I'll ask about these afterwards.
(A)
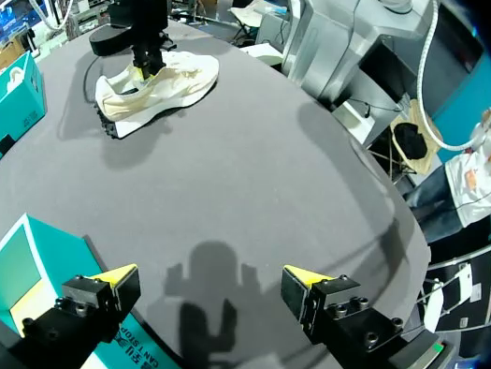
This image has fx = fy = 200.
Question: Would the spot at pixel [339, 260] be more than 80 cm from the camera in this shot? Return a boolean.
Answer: False

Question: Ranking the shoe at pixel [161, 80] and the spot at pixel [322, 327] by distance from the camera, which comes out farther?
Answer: The shoe at pixel [161, 80]

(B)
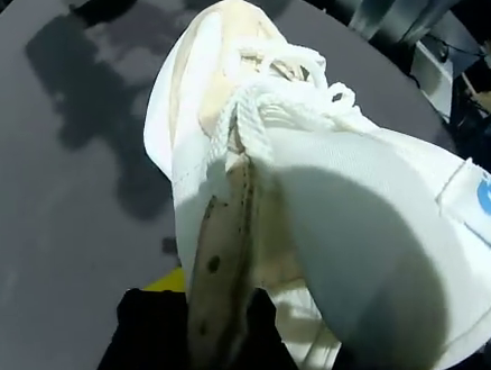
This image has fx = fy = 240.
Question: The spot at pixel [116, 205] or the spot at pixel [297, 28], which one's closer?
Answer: The spot at pixel [116, 205]

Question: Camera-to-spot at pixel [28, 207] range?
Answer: 20.9 cm

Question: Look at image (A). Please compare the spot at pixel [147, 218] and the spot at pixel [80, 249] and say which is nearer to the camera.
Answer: The spot at pixel [80, 249]

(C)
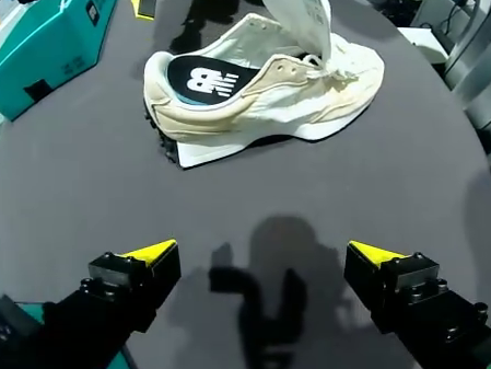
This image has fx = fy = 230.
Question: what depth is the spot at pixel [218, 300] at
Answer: 21.6 cm

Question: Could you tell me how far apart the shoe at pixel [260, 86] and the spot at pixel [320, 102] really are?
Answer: 7.5 cm

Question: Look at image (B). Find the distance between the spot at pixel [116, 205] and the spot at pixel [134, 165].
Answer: 4.8 cm

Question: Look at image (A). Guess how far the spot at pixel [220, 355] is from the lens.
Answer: 20.9 cm

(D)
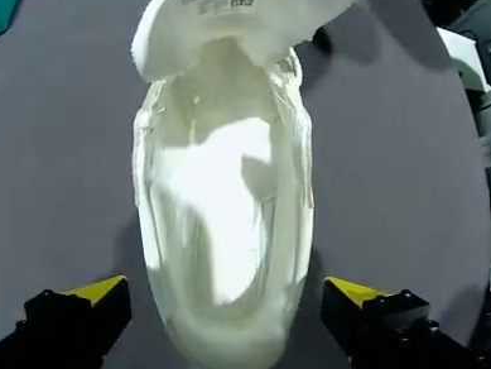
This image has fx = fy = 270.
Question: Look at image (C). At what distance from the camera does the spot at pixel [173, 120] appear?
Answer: 19.4 cm

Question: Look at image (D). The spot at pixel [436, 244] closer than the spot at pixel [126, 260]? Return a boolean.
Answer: False

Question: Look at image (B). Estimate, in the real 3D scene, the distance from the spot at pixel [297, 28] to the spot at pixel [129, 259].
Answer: 36.3 cm

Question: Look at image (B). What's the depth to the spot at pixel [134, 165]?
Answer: 23.2 cm

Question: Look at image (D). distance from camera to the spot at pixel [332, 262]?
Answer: 21.8 cm

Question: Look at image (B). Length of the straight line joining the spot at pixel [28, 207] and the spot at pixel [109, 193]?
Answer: 13.3 cm

